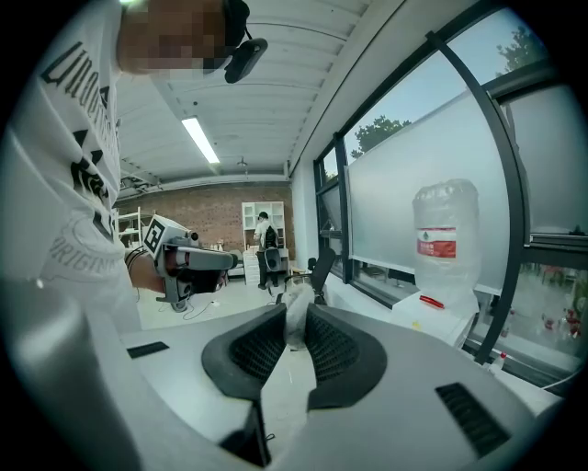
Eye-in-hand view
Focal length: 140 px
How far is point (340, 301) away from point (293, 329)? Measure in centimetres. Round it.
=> 173 cm
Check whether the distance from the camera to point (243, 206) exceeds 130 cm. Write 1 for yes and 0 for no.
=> 1
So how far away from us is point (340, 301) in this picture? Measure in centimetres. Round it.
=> 156 cm
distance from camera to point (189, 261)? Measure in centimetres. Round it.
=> 20 cm
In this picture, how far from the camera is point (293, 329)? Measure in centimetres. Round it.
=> 9 cm
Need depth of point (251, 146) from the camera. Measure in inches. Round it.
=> 97 in
